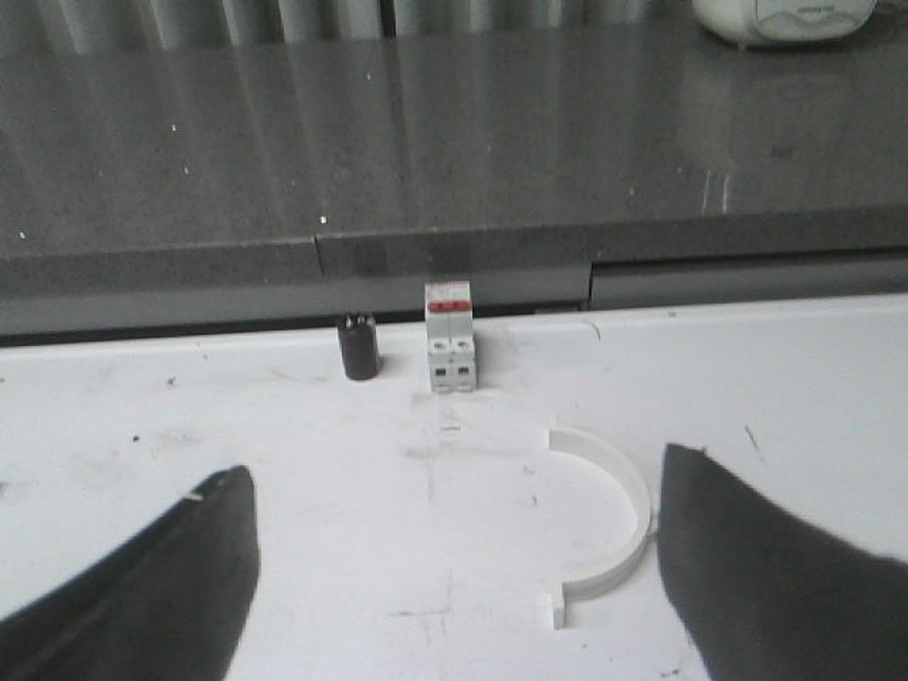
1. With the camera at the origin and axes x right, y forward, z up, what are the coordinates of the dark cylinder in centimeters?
(-7.2, 53.0, -0.1)
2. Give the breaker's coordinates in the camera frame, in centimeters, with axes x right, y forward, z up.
(0.0, 51.4, 1.5)
